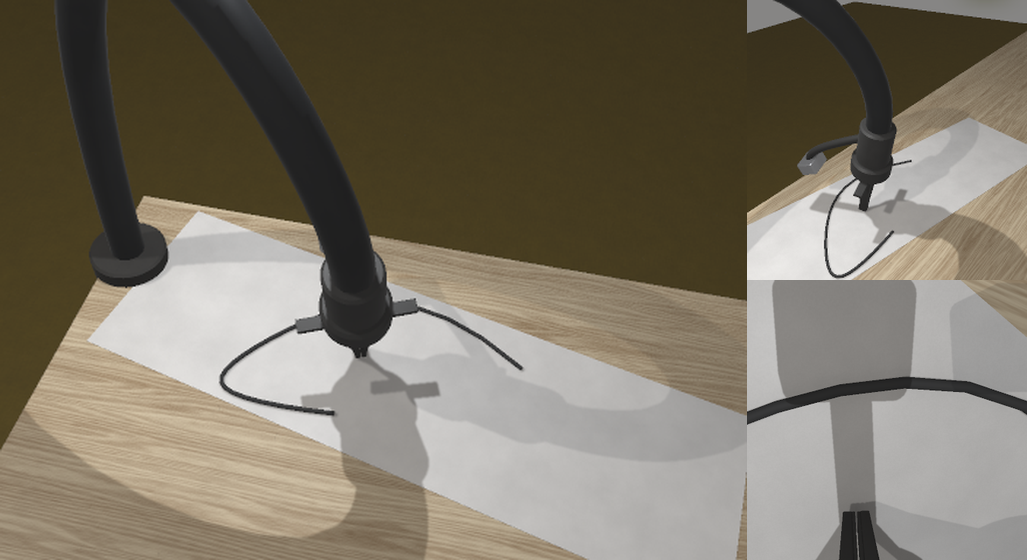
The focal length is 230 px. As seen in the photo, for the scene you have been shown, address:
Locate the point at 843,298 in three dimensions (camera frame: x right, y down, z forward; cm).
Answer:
(-1.6, -4.5, 8.4)

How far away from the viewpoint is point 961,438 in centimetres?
11.7

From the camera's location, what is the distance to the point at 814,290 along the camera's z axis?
8.0 centimetres

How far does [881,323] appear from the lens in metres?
0.09

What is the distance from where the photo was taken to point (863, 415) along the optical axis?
0.10 m

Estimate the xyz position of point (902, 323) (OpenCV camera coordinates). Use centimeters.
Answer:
(0.5, -3.8, 9.3)

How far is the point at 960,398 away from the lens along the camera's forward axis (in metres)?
0.11

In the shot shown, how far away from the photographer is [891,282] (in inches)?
3.43

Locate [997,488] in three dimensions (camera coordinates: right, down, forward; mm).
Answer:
(57, 36, 133)

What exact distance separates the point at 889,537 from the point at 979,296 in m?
0.12

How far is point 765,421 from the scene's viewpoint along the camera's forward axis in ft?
0.29

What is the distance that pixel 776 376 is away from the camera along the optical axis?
0.276ft

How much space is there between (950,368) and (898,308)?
3.4 cm

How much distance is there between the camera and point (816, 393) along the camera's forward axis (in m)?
0.09
